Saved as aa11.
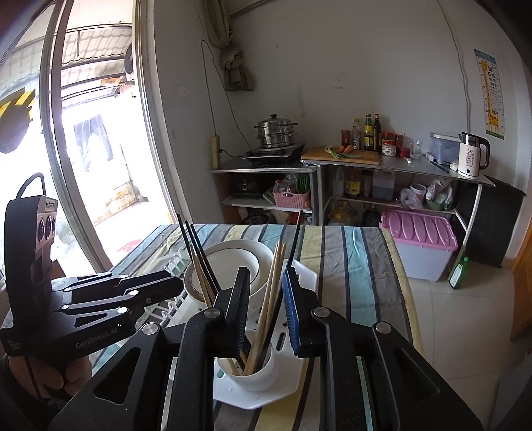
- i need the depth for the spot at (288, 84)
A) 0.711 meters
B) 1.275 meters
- B) 1.275 meters
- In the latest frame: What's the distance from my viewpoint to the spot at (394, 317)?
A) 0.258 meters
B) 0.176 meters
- A) 0.258 meters
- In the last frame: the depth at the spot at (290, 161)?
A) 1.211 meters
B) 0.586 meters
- A) 1.211 meters
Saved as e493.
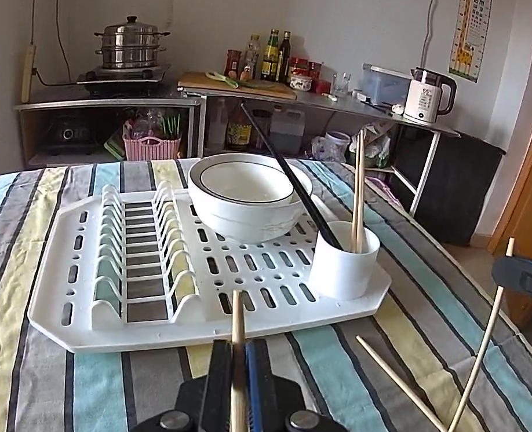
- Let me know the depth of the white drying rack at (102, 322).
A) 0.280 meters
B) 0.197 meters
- A) 0.280 meters
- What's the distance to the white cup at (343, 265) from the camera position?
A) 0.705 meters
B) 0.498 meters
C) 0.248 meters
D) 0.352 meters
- D) 0.352 meters
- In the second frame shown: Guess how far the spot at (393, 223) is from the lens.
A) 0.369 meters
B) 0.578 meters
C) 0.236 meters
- B) 0.578 meters
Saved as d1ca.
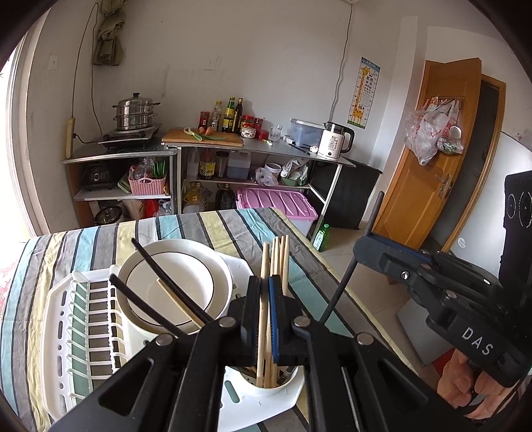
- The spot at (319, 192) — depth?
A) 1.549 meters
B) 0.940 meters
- A) 1.549 meters
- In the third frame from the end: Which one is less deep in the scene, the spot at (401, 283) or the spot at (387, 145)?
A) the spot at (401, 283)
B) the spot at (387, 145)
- A) the spot at (401, 283)
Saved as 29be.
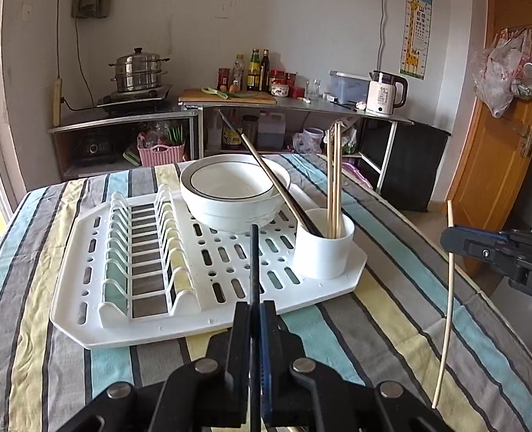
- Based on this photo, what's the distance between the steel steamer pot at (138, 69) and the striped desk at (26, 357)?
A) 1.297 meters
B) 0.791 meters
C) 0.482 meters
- A) 1.297 meters
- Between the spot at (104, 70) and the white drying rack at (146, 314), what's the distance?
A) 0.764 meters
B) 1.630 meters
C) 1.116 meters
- B) 1.630 meters
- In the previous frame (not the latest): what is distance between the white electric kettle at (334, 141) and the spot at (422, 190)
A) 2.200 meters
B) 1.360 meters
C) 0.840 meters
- C) 0.840 meters
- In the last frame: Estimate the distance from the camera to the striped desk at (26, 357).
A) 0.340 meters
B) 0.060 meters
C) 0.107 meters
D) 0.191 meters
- D) 0.191 meters
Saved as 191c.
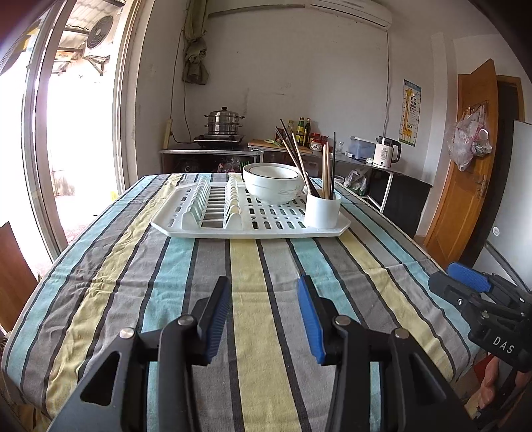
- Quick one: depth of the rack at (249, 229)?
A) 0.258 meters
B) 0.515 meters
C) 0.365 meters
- C) 0.365 meters
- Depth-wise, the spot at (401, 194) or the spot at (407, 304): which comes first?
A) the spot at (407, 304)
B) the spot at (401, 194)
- A) the spot at (407, 304)
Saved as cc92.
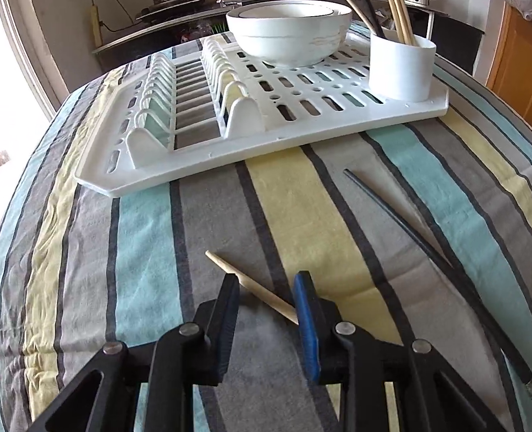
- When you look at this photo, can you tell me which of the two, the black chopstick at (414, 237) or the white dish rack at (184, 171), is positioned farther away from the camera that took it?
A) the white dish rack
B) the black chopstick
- A) the white dish rack
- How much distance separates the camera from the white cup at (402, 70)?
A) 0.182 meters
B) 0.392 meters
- A) 0.182 meters
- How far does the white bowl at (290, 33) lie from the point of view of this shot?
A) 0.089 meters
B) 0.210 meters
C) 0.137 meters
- B) 0.210 meters
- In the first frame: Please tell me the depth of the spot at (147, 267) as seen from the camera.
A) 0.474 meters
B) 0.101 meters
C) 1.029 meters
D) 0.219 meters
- A) 0.474 meters
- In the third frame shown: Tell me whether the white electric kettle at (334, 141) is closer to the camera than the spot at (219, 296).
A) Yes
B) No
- B) No
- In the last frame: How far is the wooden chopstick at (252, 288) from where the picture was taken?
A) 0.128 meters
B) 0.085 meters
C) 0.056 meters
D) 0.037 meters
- A) 0.128 meters
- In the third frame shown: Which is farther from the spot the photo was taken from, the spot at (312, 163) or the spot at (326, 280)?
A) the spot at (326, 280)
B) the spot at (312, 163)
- B) the spot at (312, 163)
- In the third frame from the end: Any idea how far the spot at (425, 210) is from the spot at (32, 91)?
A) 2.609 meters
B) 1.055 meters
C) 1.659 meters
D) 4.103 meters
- A) 2.609 meters
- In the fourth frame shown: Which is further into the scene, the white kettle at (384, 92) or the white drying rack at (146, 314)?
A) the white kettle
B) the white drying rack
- A) the white kettle
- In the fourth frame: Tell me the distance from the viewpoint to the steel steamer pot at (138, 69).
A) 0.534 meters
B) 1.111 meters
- B) 1.111 meters
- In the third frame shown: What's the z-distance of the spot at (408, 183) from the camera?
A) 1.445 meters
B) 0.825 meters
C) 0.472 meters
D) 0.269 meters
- A) 1.445 meters
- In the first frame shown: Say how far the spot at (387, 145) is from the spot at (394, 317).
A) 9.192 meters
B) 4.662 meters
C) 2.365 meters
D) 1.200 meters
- D) 1.200 meters
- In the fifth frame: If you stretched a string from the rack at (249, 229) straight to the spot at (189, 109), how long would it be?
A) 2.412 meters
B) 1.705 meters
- B) 1.705 meters
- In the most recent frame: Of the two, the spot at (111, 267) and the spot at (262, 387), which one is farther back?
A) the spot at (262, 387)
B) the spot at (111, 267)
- B) the spot at (111, 267)
